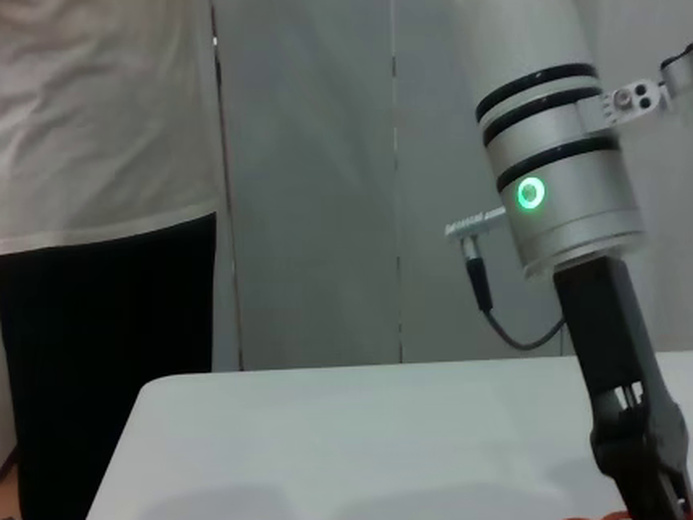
depth check: the white shirt @ 83,115 vs the spot at pixel 517,325, which is farther
The spot at pixel 517,325
Given 140 centimetres, is the spot at pixel 294,404 nearer the camera than that? Yes or no?
Yes
What's the camera's distance to the spot at pixel 354,131? A rough figure will do.
173 centimetres
Depth-wise, the spot at pixel 230,288 or the spot at pixel 102,20: which comes first?
The spot at pixel 102,20
Straight-line distance, the spot at pixel 102,20 to the white shirt @ 83,115? A rough figure will do.
9 centimetres
depth of the spot at pixel 341,393
A rough figure will do.
72 centimetres
Work out how far the spot at pixel 46,23 is from the camera's viewpoint. A rough figure will do.
96 centimetres
